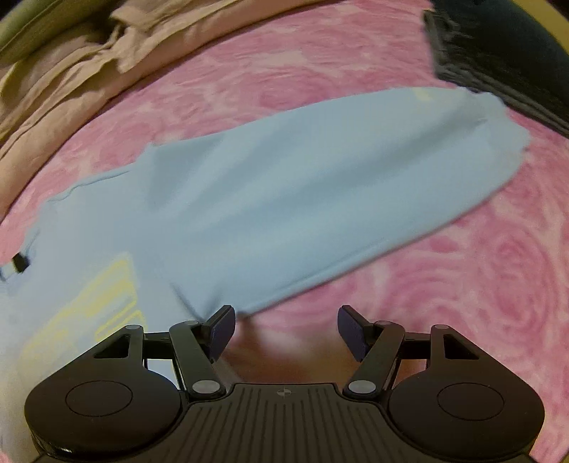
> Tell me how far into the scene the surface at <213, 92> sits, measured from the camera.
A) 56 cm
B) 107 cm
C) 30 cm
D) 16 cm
C) 30 cm
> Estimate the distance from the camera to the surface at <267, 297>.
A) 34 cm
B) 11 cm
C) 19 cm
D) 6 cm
C) 19 cm
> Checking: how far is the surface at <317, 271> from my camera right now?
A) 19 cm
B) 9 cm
A) 19 cm
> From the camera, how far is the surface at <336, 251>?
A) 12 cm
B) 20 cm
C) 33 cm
B) 20 cm
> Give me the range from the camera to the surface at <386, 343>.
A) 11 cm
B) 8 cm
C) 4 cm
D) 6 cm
B) 8 cm
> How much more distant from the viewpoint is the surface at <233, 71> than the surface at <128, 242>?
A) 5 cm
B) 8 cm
B) 8 cm
